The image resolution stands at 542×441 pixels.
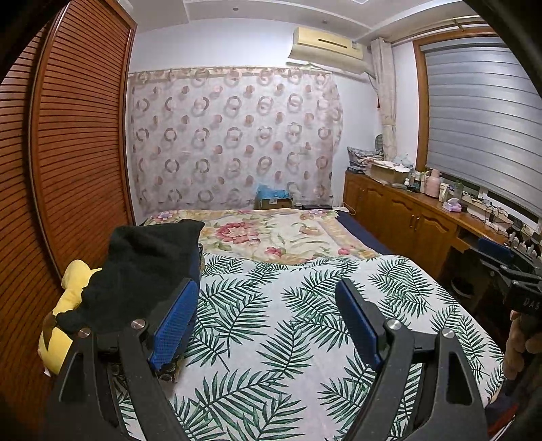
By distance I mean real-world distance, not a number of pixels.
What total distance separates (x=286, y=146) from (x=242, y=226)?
3.850 ft

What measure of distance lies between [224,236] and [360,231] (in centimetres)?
88.9

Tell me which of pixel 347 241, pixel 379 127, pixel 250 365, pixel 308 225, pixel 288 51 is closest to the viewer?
pixel 250 365

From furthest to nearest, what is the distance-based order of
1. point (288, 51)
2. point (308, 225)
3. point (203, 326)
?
point (288, 51), point (308, 225), point (203, 326)

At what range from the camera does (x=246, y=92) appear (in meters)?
1.742

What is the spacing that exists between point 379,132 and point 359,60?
91.2 cm

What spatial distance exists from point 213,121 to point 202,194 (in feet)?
2.459

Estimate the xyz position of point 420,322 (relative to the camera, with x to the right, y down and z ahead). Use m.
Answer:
(0.293, 0.173, 0.286)

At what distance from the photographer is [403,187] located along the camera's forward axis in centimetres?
157.8

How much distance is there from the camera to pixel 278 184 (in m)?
2.179

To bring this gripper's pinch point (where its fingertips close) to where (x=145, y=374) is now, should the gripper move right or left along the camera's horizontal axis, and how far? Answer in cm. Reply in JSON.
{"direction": "left", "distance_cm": 3.7}

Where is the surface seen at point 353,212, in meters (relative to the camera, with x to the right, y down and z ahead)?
(0.994, -0.198, 2.214)

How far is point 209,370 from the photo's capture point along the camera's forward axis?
225 mm

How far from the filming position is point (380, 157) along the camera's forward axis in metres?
1.985

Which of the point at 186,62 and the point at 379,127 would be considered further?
the point at 379,127

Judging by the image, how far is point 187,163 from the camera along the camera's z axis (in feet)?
6.257

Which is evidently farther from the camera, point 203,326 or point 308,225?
point 308,225

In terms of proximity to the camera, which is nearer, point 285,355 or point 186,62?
point 285,355

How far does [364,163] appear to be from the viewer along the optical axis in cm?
195.3

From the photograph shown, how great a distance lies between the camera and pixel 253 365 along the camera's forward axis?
240 mm

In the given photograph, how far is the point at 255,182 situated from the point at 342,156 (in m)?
1.046

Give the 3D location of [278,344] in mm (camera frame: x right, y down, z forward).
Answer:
(20, 167, 276)

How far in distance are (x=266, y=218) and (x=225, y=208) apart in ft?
2.800

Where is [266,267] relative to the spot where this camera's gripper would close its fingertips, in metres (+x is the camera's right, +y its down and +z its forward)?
(0.005, 0.047, 0.321)

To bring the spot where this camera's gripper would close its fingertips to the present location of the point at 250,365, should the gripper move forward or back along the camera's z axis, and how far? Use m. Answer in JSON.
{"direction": "forward", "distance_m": 0.108}

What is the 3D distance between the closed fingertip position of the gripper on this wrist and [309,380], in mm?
192

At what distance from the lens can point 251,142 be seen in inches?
77.32
